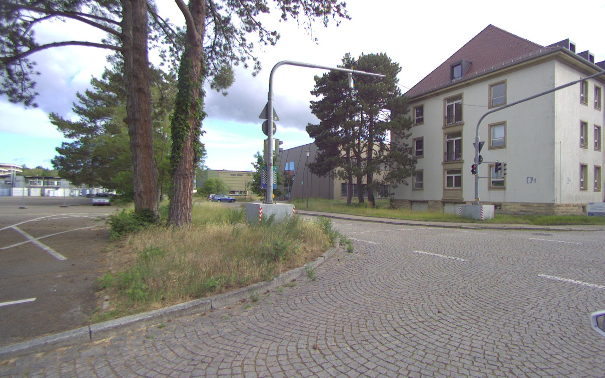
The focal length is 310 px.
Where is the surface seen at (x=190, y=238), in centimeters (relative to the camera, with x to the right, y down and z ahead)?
(-269, 107, 728)

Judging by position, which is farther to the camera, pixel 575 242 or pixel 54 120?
pixel 54 120

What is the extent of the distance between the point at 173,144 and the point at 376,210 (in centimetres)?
1584

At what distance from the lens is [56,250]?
689 cm

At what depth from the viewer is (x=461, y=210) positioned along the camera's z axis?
1930 centimetres

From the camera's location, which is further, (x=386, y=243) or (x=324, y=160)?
(x=324, y=160)

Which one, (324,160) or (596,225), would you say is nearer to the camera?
(596,225)

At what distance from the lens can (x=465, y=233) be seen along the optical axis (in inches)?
466

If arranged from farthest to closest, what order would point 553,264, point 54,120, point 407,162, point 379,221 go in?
point 54,120 → point 407,162 → point 379,221 → point 553,264

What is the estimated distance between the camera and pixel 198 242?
7533 millimetres

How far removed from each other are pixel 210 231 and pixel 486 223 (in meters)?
14.8

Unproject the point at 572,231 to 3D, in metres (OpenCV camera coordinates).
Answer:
(11.70, 1.67, 13.55)

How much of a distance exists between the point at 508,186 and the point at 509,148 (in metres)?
3.13

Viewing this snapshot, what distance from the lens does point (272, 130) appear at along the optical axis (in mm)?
11889

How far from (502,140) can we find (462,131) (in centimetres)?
385

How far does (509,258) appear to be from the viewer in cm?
734

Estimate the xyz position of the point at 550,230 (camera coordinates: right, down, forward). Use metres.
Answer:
(10.87, 1.66, 13.73)

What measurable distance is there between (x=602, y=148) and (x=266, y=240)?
120 ft

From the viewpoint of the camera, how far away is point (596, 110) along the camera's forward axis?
2811 cm

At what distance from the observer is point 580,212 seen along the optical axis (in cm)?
2384

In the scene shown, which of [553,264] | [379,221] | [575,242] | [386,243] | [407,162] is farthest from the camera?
[407,162]

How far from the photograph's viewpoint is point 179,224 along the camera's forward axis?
30.4 feet

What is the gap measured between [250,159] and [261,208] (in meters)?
30.7
